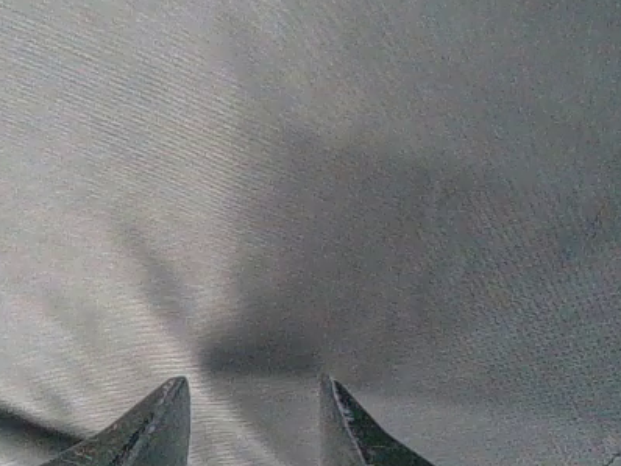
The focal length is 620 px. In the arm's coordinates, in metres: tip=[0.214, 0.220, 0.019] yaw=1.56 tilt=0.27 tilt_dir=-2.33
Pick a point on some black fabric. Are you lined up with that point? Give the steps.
Black fabric: pixel (450, 180)
Where the gripper would land: (259, 368)
Error right in the image ≈ 0.038 m
Error up in the image ≈ 0.056 m
Image right, in the arm's axes = (cos(yaw), sin(yaw)) = (cos(1.56), sin(1.56)) = (0.011, 1.000)
Image up, in the arm's axes = (-sin(yaw), cos(yaw)) = (-1.000, 0.011)
Move = error right * image right + error up * image up = 0.038 * (0.011, 1.000) + 0.056 * (-1.000, 0.011) = (-0.056, 0.039) m
Target = tip + move = (0.214, 0.220) + (-0.056, 0.039) = (0.158, 0.259) m
Distance to move = sqrt((-0.056)^2 + 0.039^2) = 0.068 m
Lined up (within 0.02 m)? 0.068 >= 0.02, so no
